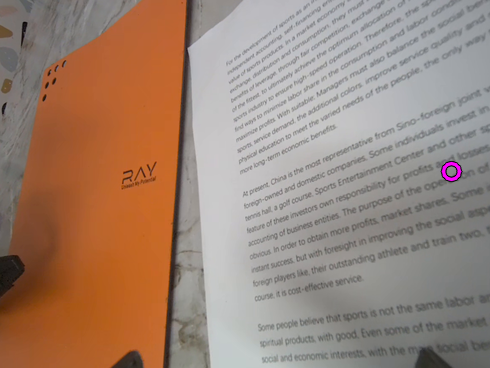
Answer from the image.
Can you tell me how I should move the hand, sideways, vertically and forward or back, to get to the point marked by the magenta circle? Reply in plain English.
0.062 meters right, 0.051 meters up and 0.032 meters forward in the hand's frame.
